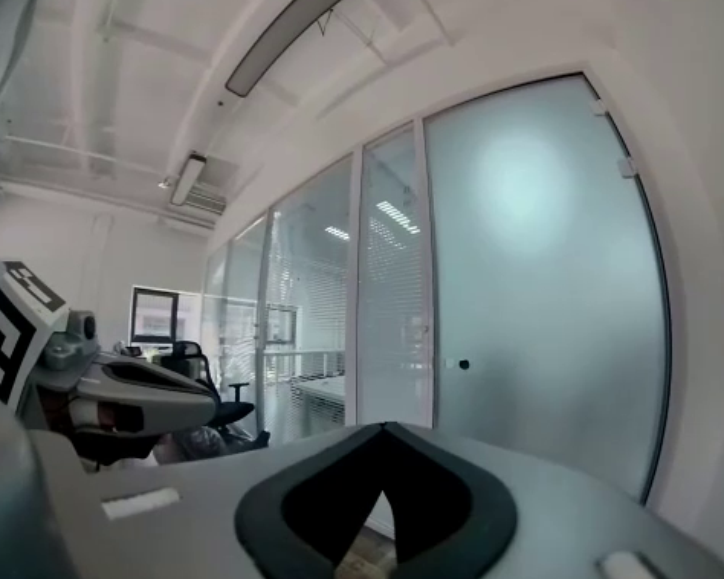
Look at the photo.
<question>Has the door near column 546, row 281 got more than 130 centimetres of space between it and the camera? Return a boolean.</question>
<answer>False</answer>
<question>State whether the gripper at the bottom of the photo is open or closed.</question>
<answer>Closed, with fingertips touching</answer>
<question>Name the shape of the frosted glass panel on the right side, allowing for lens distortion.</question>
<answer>Roughly rectangular</answer>
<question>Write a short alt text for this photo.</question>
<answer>A wide-angle view from a gripper shows a white office with glass partitions, a frosted glass door and a black office chair.</answer>
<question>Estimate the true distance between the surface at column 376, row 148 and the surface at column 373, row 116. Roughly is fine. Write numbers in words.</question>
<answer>Thirty centimetres.</answer>
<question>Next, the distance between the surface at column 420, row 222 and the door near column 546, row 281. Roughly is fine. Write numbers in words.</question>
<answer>Fifty-six centimetres.</answer>
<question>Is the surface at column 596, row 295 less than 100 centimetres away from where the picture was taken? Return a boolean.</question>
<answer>True</answer>
